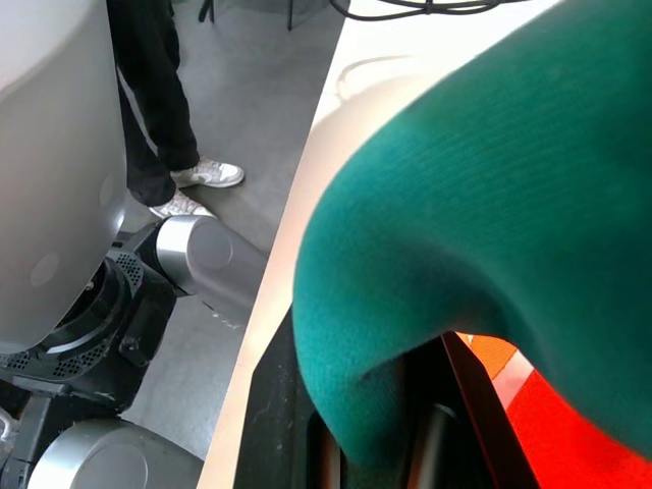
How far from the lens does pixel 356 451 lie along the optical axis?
2.37 inches

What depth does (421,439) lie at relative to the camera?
6.2 cm

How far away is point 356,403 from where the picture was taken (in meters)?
0.06

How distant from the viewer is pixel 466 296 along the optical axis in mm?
59

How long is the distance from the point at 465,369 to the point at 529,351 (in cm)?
1.1

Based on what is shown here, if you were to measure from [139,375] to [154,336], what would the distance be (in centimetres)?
3.4

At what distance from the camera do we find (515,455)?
5.8 centimetres

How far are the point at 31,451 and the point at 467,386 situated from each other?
0.35 m

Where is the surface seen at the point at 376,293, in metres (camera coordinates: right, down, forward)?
(0.008, 0.007, 0.055)

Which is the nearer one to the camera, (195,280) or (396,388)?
(396,388)

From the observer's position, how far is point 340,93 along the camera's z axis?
0.38 metres

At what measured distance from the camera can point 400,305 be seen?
5.6 cm

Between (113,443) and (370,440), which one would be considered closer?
(370,440)

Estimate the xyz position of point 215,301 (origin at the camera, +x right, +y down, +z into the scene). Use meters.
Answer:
(-0.121, 0.066, 0.465)

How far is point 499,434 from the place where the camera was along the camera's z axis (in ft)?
0.19

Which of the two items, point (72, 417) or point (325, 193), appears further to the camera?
point (72, 417)

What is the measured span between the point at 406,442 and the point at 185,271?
0.38 m

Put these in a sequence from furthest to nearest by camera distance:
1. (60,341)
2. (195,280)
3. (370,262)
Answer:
(195,280) → (60,341) → (370,262)

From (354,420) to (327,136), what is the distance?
31.8cm

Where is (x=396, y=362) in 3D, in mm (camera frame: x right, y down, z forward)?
(11, 18, 60)

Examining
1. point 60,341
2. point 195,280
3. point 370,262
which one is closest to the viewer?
point 370,262

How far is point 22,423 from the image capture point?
11.86 inches
